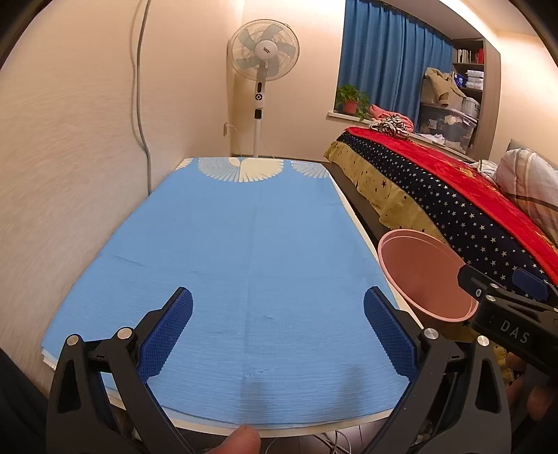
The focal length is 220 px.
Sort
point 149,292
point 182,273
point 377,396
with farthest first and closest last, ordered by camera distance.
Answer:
point 182,273
point 149,292
point 377,396

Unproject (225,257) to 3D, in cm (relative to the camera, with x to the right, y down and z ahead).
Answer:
(-7.8, 4.3, 30.7)

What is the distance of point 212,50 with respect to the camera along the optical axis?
2.251ft

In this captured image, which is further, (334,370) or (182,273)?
(182,273)

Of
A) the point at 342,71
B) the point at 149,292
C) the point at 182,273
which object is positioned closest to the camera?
the point at 149,292

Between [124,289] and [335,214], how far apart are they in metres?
0.401

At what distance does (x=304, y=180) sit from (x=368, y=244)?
278 millimetres

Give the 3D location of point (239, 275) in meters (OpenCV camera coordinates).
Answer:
(-0.053, 0.063, 0.279)

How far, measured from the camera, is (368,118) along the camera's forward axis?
1675 millimetres

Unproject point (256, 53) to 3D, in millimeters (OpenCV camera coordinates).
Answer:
(-129, -1014, 943)

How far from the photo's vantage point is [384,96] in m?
1.878

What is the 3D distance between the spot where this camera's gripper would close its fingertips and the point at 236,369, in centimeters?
11.7

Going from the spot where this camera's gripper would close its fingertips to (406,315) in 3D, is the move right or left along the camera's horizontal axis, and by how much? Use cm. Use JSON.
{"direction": "right", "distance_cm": 5.5}

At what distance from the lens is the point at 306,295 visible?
0.260 meters

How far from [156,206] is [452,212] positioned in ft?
2.197

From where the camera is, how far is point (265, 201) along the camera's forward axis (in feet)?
1.524

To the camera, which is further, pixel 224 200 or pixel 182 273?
pixel 224 200

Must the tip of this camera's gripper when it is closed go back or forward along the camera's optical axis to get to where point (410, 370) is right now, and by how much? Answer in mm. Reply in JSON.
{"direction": "back", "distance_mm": 76}

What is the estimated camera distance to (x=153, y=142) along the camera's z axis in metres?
0.429

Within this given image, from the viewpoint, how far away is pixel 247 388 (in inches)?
6.17

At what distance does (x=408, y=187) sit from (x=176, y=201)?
633mm

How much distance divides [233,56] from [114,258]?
128.3 centimetres

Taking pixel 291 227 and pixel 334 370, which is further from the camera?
pixel 291 227

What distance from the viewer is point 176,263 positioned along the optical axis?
28.2 cm

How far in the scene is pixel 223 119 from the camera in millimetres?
1196

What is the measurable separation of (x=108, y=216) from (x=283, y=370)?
368mm

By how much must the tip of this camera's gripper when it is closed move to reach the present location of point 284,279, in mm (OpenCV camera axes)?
(7, 33, 151)
